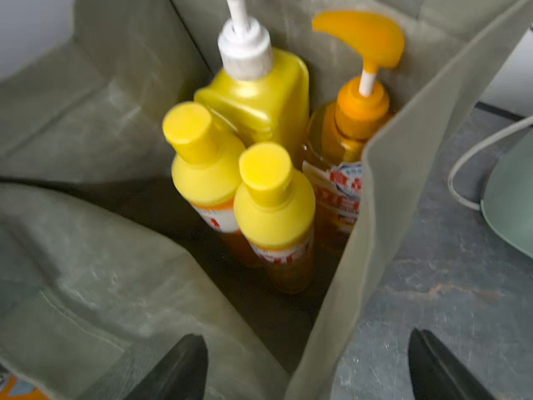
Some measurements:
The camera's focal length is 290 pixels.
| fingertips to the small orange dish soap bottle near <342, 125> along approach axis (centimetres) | 13.1 |
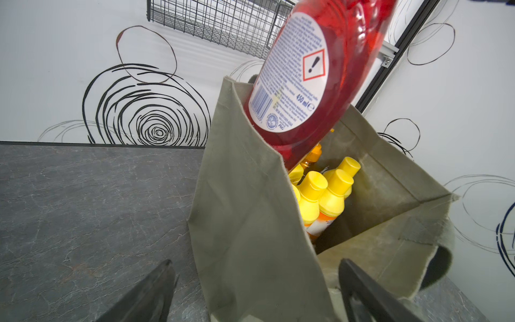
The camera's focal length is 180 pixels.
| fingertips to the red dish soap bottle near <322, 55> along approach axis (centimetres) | 8.0 |
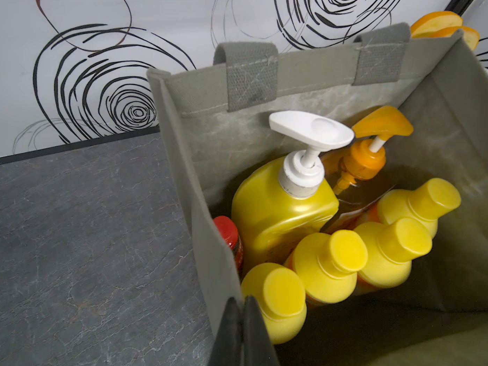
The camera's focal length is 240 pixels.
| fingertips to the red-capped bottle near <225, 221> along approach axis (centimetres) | 10.8 |
